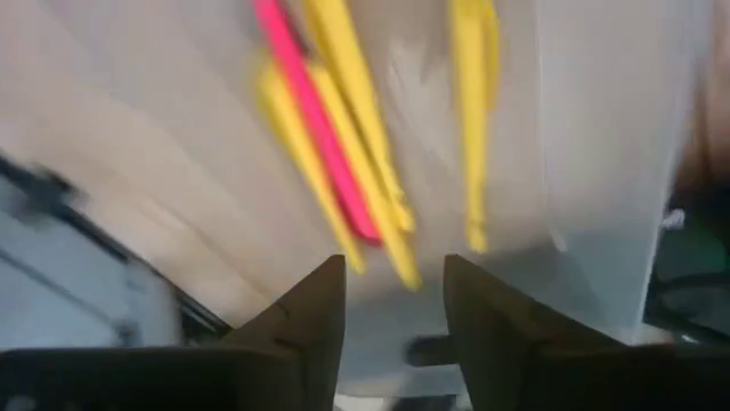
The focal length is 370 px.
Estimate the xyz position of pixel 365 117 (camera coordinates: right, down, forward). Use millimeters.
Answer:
(2, -41, 166)

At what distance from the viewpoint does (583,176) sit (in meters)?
0.184

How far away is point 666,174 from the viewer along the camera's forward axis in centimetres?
17.9

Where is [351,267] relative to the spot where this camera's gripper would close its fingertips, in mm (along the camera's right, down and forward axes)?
(-17, 19, 124)

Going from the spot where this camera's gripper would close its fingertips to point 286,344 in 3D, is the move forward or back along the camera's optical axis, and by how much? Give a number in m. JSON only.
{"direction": "back", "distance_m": 0.052}

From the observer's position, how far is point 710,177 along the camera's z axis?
0.178 m

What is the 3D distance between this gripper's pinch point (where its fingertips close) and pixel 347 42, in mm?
93

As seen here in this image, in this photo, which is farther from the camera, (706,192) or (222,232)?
(222,232)

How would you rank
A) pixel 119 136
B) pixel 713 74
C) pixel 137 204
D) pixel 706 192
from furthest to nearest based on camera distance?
1. pixel 137 204
2. pixel 119 136
3. pixel 706 192
4. pixel 713 74

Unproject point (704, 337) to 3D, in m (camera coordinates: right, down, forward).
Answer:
(0.189, 0.072, 0.202)

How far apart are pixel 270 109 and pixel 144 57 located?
62mm

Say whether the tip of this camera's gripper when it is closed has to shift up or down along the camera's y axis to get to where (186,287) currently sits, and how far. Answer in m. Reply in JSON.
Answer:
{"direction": "down", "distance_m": 0.042}

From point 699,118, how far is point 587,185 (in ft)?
0.166

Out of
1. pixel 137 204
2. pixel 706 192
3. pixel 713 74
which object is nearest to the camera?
pixel 713 74

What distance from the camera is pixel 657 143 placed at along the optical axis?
169 millimetres

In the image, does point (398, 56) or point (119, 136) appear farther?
point (119, 136)

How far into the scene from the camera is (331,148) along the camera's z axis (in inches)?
7.00

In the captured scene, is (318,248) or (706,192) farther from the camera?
(318,248)

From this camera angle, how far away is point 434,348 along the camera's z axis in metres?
0.189

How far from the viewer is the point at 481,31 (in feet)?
0.461

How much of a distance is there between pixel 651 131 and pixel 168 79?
0.225m

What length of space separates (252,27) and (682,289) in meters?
0.245

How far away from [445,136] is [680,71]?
96 millimetres

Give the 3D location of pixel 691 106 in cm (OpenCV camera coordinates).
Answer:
(14.2, -4.3, 15.7)

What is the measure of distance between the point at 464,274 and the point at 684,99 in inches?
5.70

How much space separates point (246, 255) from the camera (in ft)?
0.816

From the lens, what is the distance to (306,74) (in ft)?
0.514
